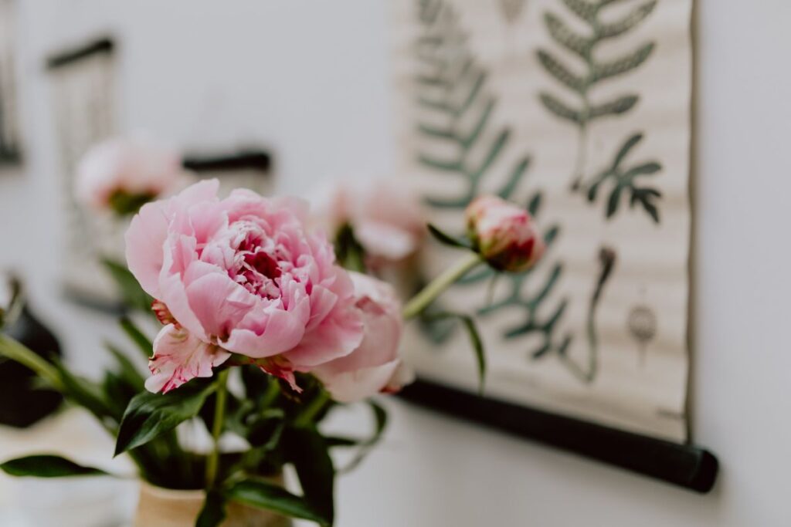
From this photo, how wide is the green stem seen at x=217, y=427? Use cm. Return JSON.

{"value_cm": 0.5}

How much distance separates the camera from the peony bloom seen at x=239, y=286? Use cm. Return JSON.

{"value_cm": 52.5}

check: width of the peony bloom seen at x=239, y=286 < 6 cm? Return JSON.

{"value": false}

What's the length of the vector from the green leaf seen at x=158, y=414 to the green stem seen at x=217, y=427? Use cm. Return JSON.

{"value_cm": 7.2}

